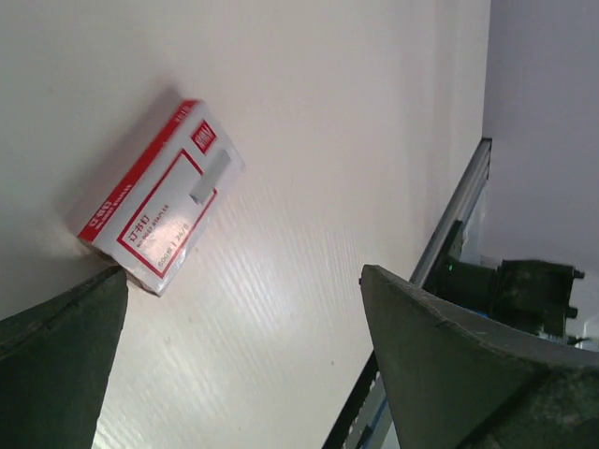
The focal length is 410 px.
Tell me the distance between the camera and the small red-and-white box located at (162, 198).
(A) 15 centimetres
(B) 6 centimetres
(C) 9 centimetres
(D) 24 centimetres
-> (A) 15 centimetres
What left-right shift would put the TCP in line with the small red-and-white box located at (162, 198)?
(A) 3 centimetres left
(B) 3 centimetres right
-> (A) 3 centimetres left
